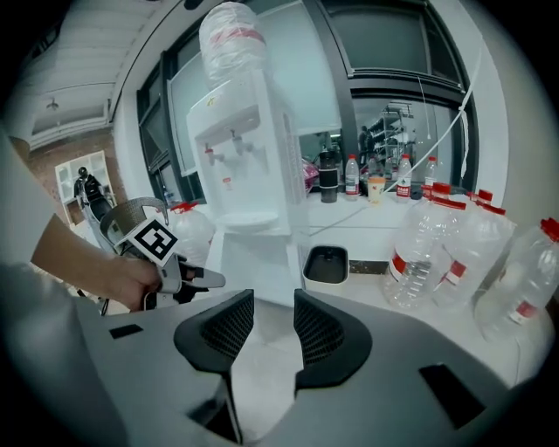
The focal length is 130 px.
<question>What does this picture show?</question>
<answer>It shows a white water dispenser near a window with several plastic bottles around it, seen from above your gripper's black jaws, with a person holding another gripper device on the left.</answer>
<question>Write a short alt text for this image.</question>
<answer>Wide-angle gripper view of a white water dispenser by a window, with red-capped plastic bottles on the right.</answer>
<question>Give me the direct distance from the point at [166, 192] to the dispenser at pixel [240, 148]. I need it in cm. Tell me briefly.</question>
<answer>Around 212 cm, point to point.</answer>
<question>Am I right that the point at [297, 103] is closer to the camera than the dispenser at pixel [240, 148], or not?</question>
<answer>No</answer>
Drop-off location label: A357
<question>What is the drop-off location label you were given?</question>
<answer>The drop-off location label is A357.</answer>
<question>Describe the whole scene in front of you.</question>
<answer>A white water dispenser with a large bottle on top stands on a white surface in front of dark-framed windows. Large clear plastic bottles with red caps are grouped on the right, and smaller bottles and a cup line the area by the window. On the left, a person's hand holds a gripper device with a black-and-white square marker on it.</answer>
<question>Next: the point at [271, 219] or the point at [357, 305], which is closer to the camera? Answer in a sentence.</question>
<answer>The point at [357, 305] sits closer.</answer>
